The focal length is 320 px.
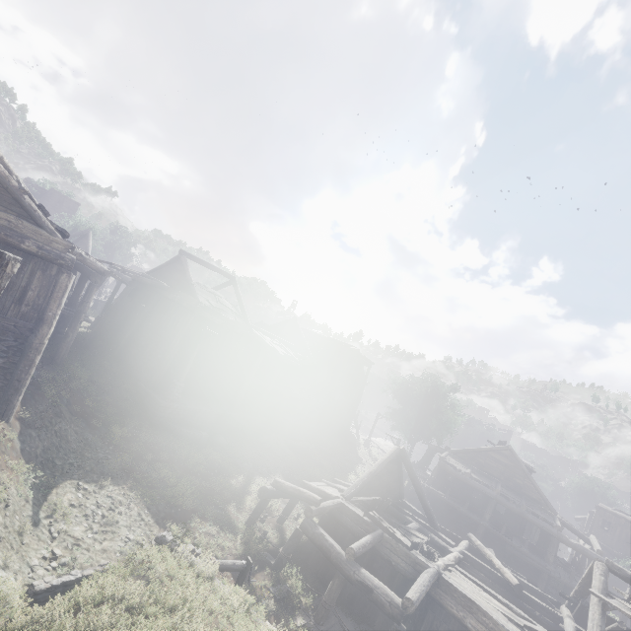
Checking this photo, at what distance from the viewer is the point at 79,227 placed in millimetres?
45156

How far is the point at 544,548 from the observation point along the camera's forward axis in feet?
79.0

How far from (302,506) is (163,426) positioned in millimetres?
9324

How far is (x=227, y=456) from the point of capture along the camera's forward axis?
18.8 metres

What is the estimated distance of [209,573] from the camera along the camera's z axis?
6.67 metres

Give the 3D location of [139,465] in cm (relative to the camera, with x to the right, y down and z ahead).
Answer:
(-768, 656, 1377)

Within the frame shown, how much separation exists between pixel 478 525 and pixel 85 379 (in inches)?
1206

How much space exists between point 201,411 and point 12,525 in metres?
11.5

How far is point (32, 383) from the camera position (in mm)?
12625

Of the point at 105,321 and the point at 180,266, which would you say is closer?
the point at 105,321

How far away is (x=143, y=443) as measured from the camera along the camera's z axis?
605 inches

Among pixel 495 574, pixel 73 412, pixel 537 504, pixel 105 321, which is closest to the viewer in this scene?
pixel 73 412

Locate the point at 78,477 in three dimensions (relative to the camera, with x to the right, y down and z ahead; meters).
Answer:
(-8.55, 5.85, 11.38)

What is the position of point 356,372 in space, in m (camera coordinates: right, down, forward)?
(5.48, 7.59, 42.25)

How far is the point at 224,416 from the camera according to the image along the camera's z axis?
20734 mm

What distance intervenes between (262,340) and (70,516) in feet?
47.4

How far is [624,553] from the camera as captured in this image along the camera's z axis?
2645 centimetres

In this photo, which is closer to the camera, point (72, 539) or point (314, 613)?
point (72, 539)

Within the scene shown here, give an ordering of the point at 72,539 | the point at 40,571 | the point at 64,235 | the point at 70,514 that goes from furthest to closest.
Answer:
the point at 64,235
the point at 70,514
the point at 72,539
the point at 40,571

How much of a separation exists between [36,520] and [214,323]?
13676mm

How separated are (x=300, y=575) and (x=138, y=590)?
9.96 metres

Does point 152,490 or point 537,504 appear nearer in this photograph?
point 152,490

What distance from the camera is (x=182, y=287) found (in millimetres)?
22062
